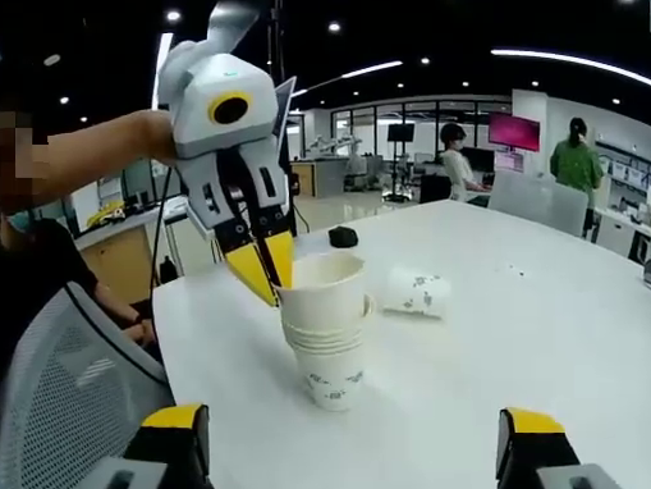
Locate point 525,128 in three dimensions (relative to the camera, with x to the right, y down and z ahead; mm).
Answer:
(2053, -1341, 2101)

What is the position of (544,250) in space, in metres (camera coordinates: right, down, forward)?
(0.597, -0.006, 0.564)

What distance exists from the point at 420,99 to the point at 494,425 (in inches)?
239.96

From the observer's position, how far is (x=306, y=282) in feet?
0.707

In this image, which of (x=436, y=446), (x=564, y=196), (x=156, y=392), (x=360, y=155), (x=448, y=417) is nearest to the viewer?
(x=436, y=446)

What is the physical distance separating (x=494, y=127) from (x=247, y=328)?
3027 millimetres

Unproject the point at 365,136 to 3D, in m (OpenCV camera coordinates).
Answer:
(0.805, -2.367, 5.478)

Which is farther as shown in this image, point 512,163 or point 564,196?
point 512,163

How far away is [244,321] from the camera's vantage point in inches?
14.40

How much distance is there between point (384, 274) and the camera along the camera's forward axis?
477 millimetres

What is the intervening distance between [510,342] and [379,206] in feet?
13.148

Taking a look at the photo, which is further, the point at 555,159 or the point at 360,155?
the point at 360,155

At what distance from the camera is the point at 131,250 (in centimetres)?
144.6

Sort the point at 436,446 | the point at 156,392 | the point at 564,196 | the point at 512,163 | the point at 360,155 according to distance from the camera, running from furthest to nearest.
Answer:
the point at 360,155, the point at 512,163, the point at 564,196, the point at 156,392, the point at 436,446

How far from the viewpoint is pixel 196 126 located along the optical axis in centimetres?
15.1

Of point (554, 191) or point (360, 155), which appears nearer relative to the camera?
point (554, 191)

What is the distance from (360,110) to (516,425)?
6.198 metres

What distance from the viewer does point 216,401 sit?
0.231 m

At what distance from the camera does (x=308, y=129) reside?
221.08 inches

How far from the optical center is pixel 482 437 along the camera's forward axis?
16.2cm

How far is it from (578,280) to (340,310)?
59.5 cm

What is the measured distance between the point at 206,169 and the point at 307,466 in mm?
246

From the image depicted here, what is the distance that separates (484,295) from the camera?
38.7 cm
